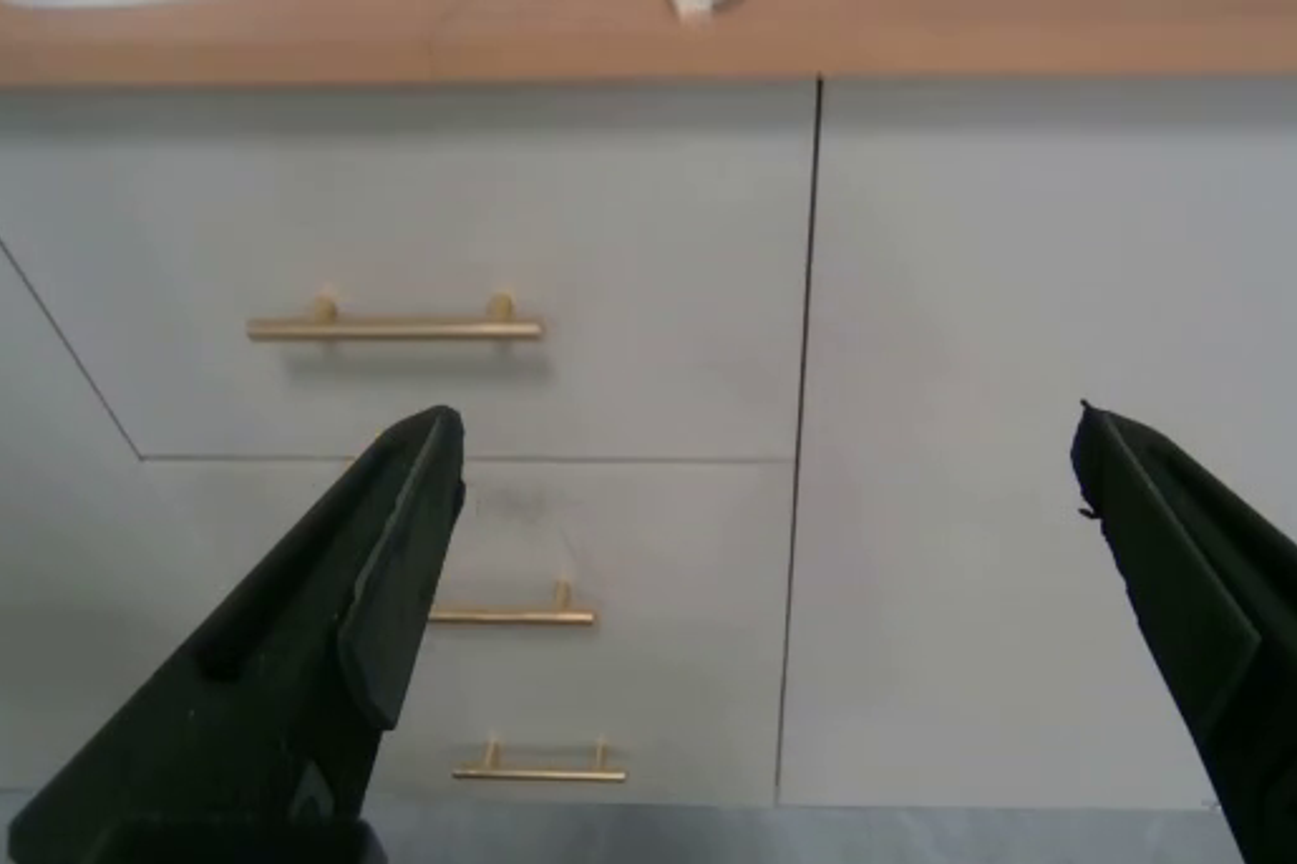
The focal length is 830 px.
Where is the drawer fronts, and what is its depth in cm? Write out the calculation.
Pixel: (391, 278)
Edge pixels: (34, 283), (797, 271)
Span in the image = sqrt((797 - 34)**2 + (283 - 271)**2) = 763 px
Real span ~ 37.6 cm
Distance = focal length * real span / span in the image = 830 * 37.6 / 763 = 40.9 cm
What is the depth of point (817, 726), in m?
0.66
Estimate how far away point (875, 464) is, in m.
0.47
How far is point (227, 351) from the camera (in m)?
0.43
